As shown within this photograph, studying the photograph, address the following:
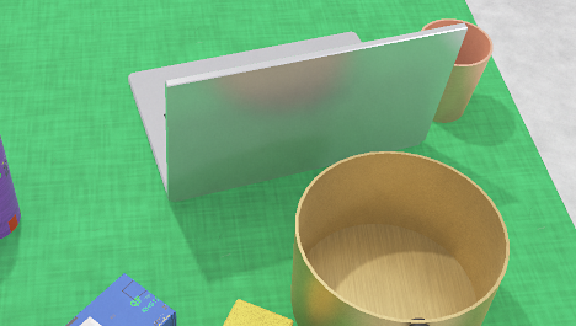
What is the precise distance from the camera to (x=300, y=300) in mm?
817

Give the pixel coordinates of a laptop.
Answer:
(291, 107)

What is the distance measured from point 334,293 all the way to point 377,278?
0.157m

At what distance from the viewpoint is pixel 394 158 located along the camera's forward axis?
34.20 inches

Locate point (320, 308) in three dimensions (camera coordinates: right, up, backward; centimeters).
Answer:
(3.0, -13.1, -77.9)

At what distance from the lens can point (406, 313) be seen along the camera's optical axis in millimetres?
869

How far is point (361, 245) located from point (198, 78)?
0.875 ft

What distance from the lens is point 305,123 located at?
2.993 ft

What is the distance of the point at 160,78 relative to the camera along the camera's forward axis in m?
1.071

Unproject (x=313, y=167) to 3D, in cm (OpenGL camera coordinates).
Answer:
(2.9, -0.6, -99.3)

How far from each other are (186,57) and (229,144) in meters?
0.264

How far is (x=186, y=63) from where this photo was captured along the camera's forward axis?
1.093 meters

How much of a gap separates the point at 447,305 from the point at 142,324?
0.307 meters

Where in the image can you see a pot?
[396,267]

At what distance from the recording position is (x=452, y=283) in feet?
2.941

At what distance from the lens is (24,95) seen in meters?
1.054
